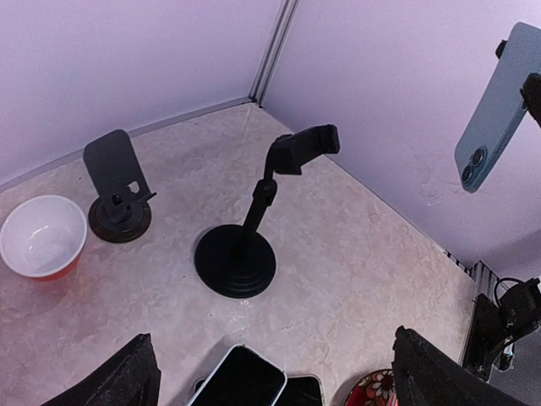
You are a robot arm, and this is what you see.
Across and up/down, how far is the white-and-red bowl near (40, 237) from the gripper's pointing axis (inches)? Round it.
left 12 in; down 3 in

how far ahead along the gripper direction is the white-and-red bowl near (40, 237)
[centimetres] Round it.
19 cm

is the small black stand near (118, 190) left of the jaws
yes

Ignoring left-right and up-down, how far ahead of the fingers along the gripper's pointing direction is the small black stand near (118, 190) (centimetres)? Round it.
25 cm

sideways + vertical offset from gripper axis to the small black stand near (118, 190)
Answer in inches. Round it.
left 7 in; down 2 in

